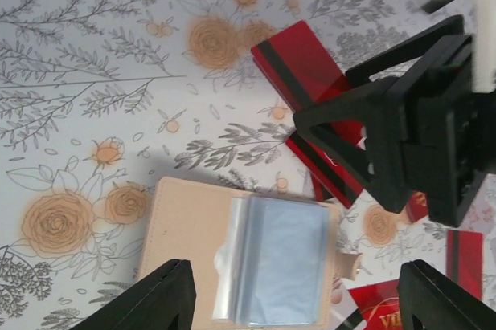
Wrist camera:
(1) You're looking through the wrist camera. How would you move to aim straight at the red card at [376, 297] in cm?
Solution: Right 7.4 cm, down 18.3 cm
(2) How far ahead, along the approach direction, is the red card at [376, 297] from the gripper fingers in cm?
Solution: 16.1 cm
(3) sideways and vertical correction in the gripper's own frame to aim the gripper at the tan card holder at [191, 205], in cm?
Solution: Left 7.5 cm, down 6.7 cm
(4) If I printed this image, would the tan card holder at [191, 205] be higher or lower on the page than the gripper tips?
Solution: Higher
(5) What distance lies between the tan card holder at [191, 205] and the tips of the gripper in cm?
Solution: 16.8 cm
